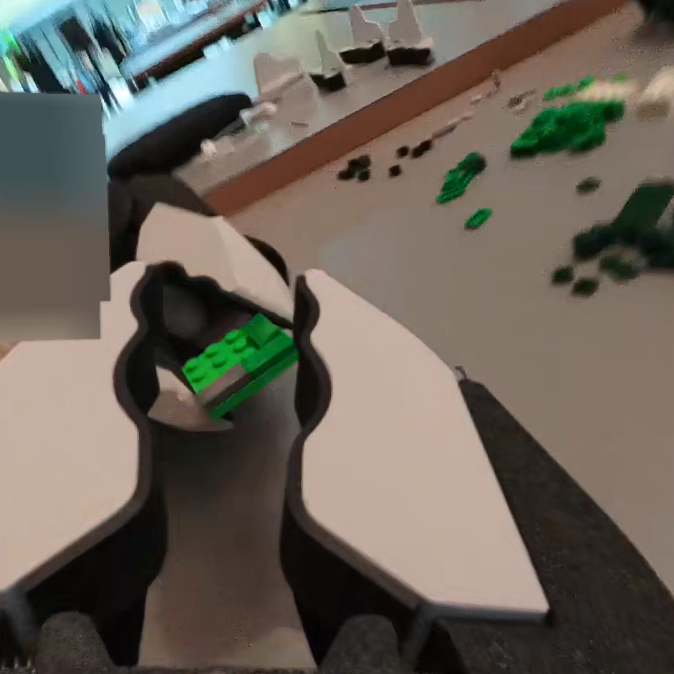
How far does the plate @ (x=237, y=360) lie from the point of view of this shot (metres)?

around 0.175 metres

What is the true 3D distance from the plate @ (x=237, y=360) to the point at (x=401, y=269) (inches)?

around 7.3 inches

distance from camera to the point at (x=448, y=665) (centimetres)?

around 6.6 centimetres

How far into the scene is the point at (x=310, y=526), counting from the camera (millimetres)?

around 72 millimetres

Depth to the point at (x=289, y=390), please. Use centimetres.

around 29.0 centimetres

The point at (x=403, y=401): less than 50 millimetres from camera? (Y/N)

N

